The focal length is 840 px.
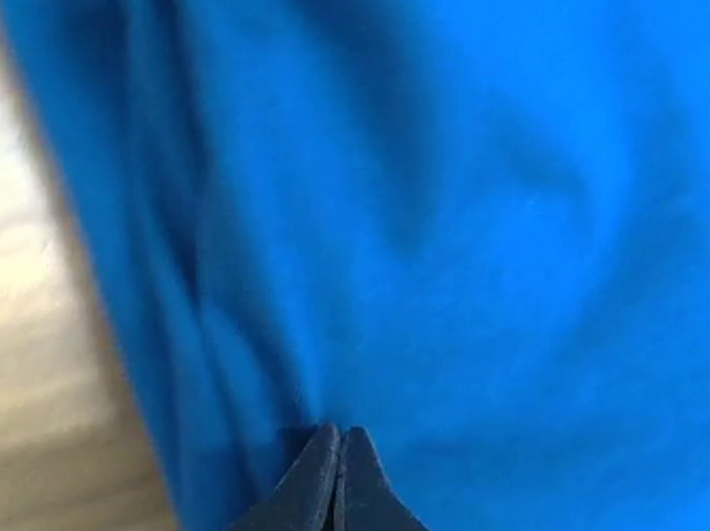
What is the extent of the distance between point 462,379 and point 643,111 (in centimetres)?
7.3

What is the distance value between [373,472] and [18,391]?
64 millimetres

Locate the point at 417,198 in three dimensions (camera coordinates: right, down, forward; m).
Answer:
(0.012, -0.012, 0.156)

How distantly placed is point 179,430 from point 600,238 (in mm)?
97

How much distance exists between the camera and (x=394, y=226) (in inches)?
6.10

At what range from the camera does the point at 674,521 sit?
194 mm

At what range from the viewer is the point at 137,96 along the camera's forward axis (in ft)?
0.447

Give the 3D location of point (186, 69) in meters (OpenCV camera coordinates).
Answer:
(-0.027, -0.031, 0.137)

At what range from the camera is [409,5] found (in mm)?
145

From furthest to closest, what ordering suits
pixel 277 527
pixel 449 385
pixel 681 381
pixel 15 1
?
pixel 681 381 → pixel 449 385 → pixel 15 1 → pixel 277 527

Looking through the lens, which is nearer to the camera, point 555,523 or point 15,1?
point 15,1

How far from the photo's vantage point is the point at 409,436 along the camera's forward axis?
162 millimetres

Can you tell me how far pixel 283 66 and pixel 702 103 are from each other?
10.6cm

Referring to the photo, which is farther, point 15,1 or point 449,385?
point 449,385

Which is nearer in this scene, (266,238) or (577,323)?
(266,238)

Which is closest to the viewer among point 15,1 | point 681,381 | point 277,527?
point 277,527

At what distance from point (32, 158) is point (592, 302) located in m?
0.116

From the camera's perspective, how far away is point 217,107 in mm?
136

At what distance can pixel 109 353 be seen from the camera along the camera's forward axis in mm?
147

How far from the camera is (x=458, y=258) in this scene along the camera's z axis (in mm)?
162

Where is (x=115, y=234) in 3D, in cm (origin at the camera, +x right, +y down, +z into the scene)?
(-3.9, -0.5, 13.9)

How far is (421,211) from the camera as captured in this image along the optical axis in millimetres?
156

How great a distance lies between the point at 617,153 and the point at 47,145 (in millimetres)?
115
